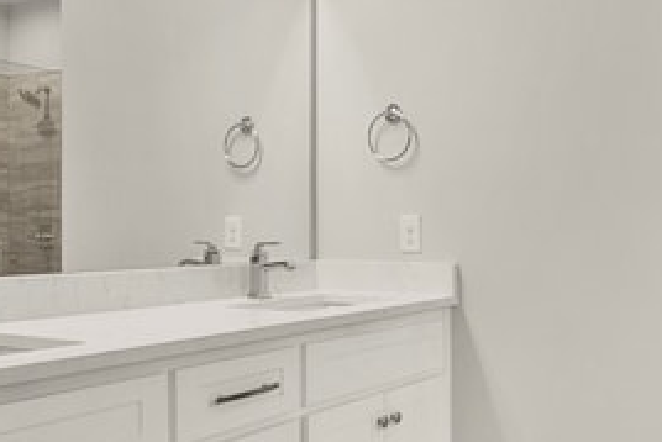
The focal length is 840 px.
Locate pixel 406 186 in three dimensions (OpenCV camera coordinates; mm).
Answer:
(244, -111, 2651)

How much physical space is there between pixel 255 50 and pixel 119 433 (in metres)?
1.41

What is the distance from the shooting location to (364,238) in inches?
109

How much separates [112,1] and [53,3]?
17 centimetres

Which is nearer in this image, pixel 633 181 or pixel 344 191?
pixel 633 181

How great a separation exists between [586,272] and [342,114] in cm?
99

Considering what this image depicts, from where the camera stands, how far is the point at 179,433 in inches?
68.2

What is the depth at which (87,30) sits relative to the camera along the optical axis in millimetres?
2261

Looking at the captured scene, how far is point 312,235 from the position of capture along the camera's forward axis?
2.86m

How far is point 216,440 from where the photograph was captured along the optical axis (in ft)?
5.93

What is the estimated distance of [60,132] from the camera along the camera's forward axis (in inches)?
87.3

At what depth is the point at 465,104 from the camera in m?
2.51

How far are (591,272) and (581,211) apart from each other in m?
0.18

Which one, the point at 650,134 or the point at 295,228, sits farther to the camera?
the point at 295,228

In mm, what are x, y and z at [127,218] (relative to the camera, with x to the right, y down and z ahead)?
(-523, -11, 2363)

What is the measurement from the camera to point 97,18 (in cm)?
228

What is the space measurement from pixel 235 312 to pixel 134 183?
0.44m

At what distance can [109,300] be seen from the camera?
7.58 feet

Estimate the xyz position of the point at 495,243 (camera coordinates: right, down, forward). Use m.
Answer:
(0.49, 0.07, 2.46)

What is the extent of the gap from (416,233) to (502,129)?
43 centimetres
